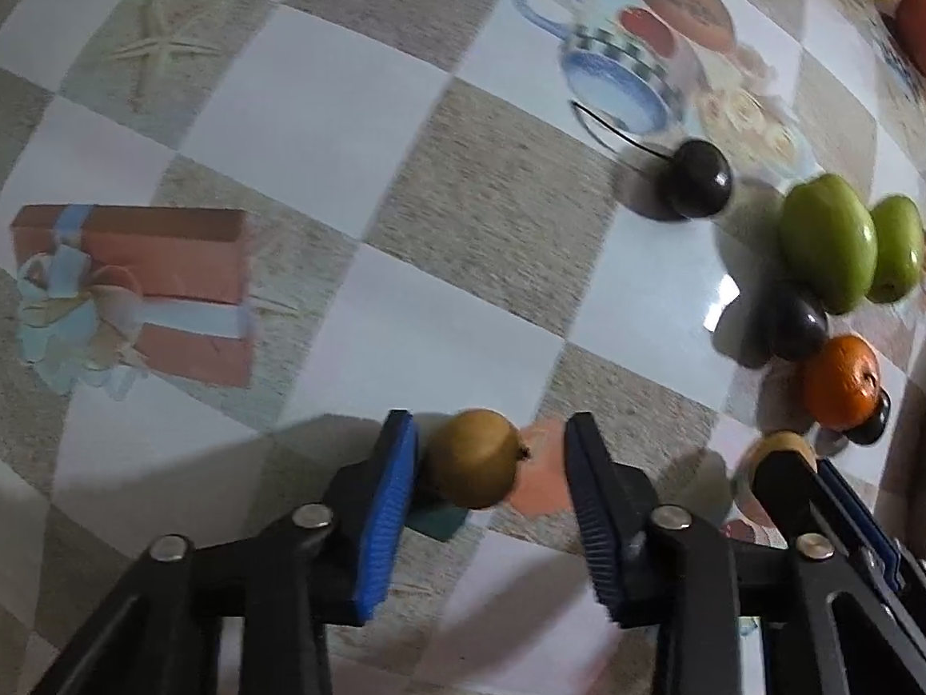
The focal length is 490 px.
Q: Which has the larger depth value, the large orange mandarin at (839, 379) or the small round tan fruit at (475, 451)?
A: the large orange mandarin
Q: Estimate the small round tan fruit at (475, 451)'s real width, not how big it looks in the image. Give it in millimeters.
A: ~22mm
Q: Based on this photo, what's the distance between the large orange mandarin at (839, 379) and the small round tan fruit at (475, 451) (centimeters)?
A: ~14cm
